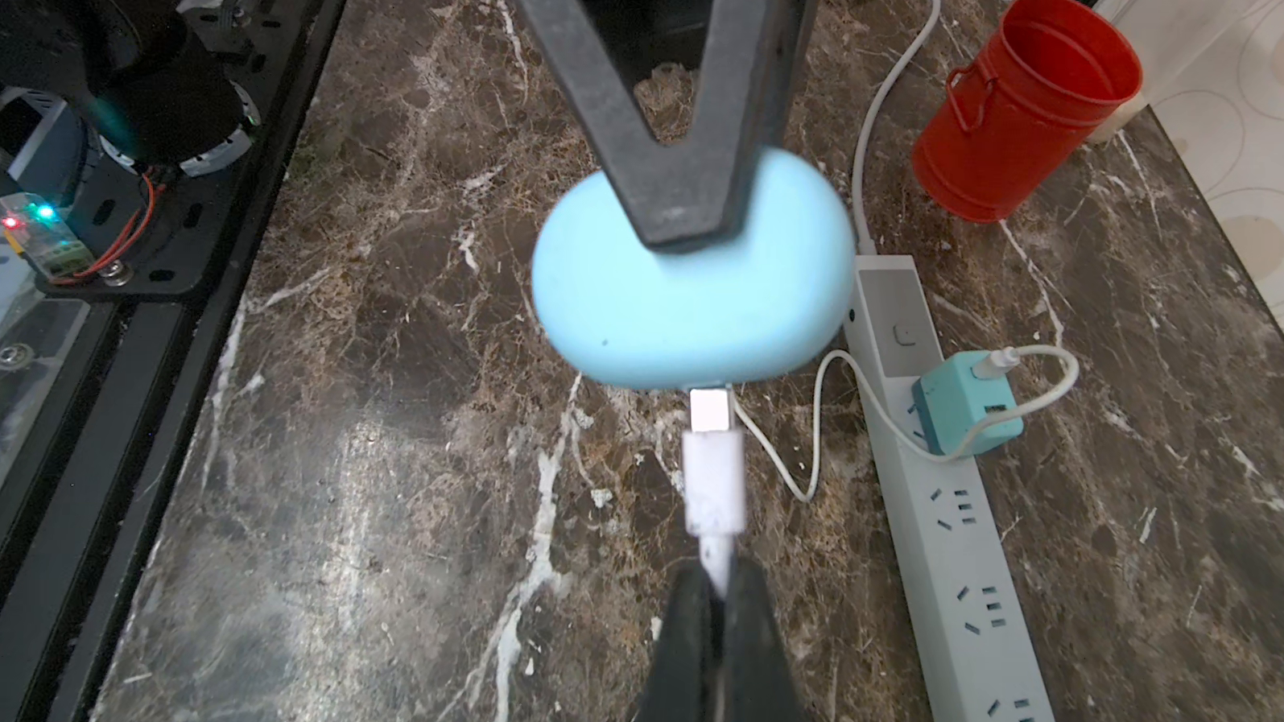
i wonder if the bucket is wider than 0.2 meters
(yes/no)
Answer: no
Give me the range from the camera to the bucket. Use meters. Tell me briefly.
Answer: It's 0.318 meters away.
